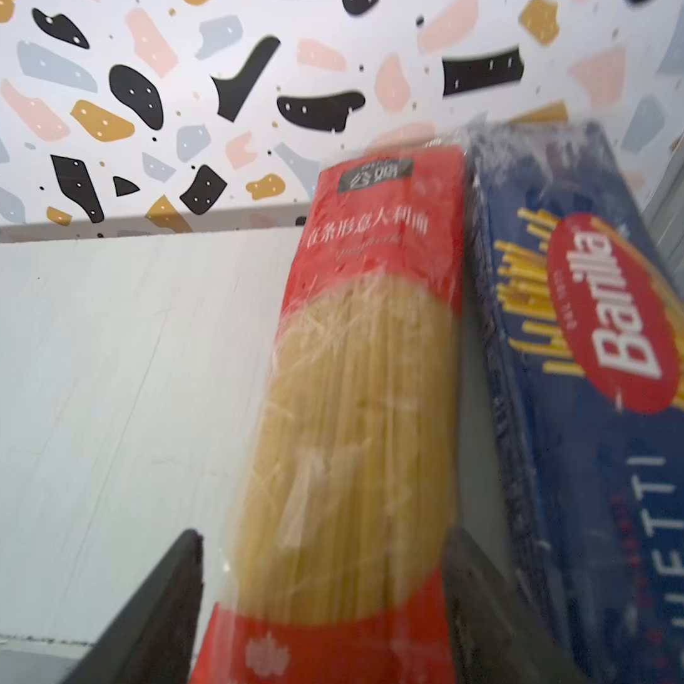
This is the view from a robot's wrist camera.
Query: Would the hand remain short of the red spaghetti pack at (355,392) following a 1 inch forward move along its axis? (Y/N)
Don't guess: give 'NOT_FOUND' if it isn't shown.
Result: Y.
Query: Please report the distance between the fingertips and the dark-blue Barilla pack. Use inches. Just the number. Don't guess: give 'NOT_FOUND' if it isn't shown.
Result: 3.7
